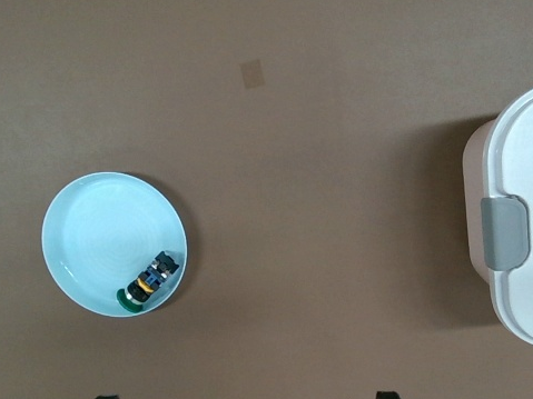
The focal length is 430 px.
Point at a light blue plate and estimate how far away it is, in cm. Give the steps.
Location: (108, 222)
Opposite edges: (42, 244), (186, 244)
Size in the image = 186 - 42 = 144 px
Physical size ≈ 18.3 cm
Distance = focal length · physical size / size in the image = 430 · 18.3 / 144 = 54.6 cm
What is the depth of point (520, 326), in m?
0.380
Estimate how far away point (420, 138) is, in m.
0.501
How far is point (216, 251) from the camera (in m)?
0.545
